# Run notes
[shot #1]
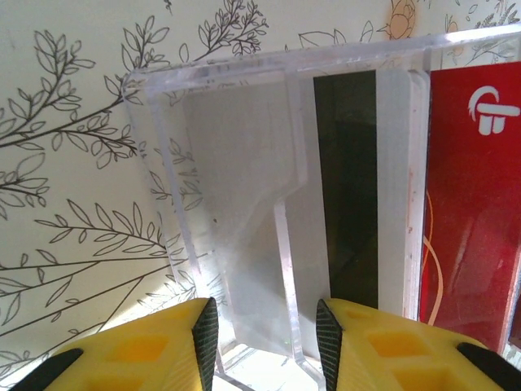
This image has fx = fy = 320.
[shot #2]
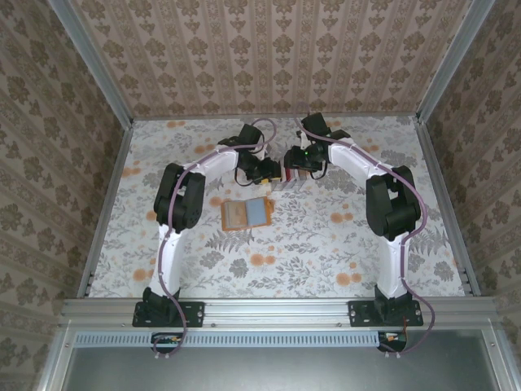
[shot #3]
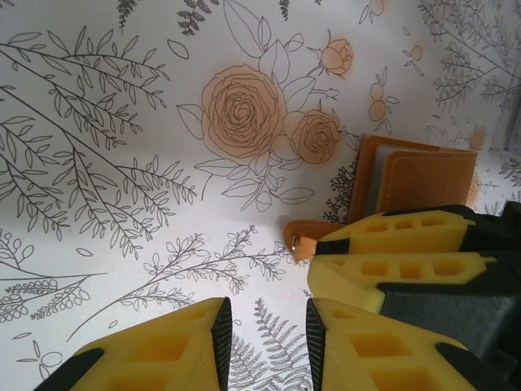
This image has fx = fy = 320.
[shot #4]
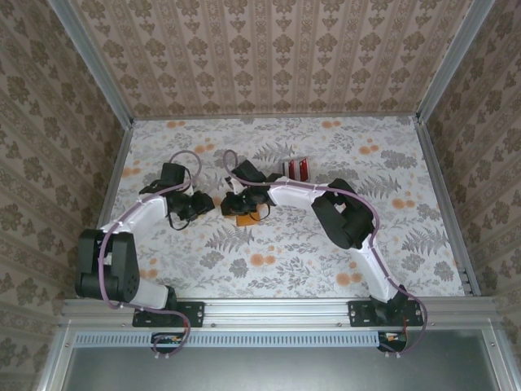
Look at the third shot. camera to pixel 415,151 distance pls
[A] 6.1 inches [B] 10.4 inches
[A]
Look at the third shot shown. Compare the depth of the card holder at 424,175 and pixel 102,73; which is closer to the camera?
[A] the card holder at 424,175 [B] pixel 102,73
[B]
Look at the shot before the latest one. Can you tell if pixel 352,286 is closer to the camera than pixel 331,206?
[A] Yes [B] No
[A]
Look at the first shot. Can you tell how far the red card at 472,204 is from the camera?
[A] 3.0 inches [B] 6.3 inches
[A]
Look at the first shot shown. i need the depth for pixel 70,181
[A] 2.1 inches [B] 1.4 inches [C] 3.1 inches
[C]
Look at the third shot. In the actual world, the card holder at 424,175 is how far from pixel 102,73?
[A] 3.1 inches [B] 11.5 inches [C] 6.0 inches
[C]
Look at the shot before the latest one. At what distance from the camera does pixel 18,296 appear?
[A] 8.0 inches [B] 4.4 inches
[B]
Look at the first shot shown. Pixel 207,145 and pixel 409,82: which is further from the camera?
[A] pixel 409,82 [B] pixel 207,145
[B]
